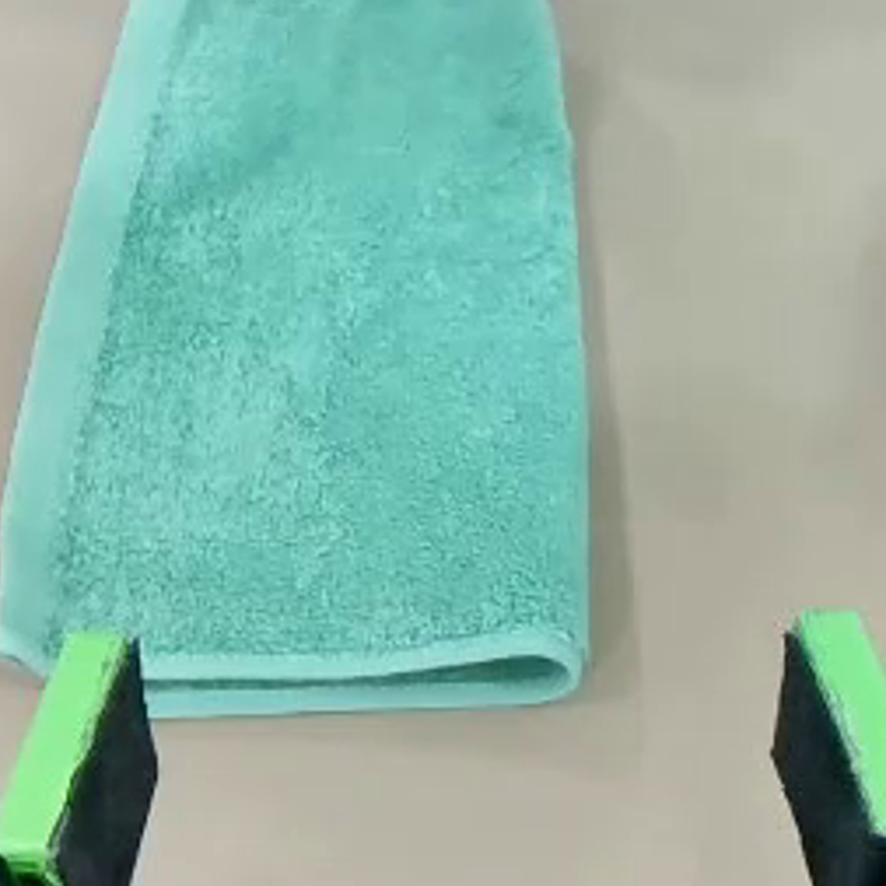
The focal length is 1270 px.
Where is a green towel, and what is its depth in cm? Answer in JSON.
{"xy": [299, 471], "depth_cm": 39.5}
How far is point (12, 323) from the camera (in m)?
0.439
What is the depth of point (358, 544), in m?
0.377
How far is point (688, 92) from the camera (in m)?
0.505
